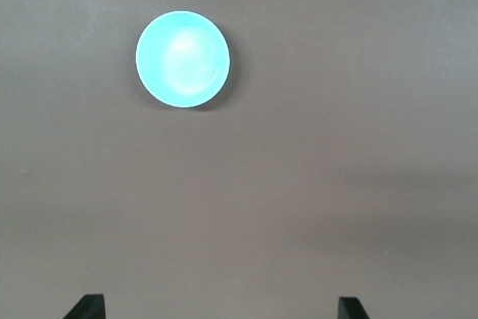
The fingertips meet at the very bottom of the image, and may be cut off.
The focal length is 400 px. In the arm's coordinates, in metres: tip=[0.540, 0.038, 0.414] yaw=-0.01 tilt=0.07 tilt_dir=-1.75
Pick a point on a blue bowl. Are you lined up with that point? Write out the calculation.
Blue bowl: pixel (184, 59)
Where the gripper would land: (245, 149)
Gap right in the picture ≈ -0.081 m
Gap up in the picture ≈ 0.126 m
Picture right, in the arm's axes = (cos(yaw), sin(yaw)) = (cos(-0.01), sin(-0.01)) = (1.000, -0.010)
Picture up, in the arm's axes = (-sin(yaw), cos(yaw)) = (0.010, 1.000)
Move = gap right × picture right + gap up × picture up = -0.081 × (1.000, -0.010) + 0.126 × (0.010, 1.000) = (-0.080, 0.127) m
Goal = tip + move = (0.540, 0.038) + (-0.080, 0.127) = (0.460, 0.165) m
Distance to move = √((-0.080)² + 0.127²) = 0.150 m
Lined up (within 0.02 m)? 0.150 ≥ 0.02, so no
